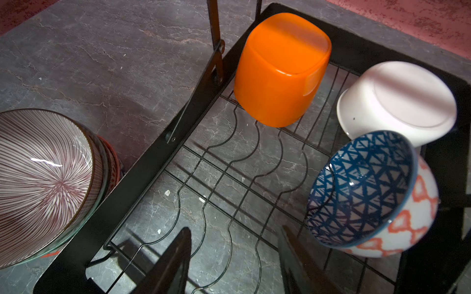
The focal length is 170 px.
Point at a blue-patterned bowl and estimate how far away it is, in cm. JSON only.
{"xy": [354, 208], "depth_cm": 19.1}
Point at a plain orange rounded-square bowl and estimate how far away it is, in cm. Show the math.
Position in the image: (285, 56)
Edge pixels: (241, 53), (318, 86)
Span in the image = √((318 - 241)² + (86 - 53)²) = 84 px
Actual span ≈ 9.3 cm
Distance from the camera = focal length · actual span / span in the image = 170 · 9.3 / 84 = 18.8 cm
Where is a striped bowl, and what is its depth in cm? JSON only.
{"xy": [51, 165], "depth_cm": 17.0}
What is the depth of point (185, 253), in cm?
8.7
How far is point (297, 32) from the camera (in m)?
0.185
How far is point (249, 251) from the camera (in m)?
0.196
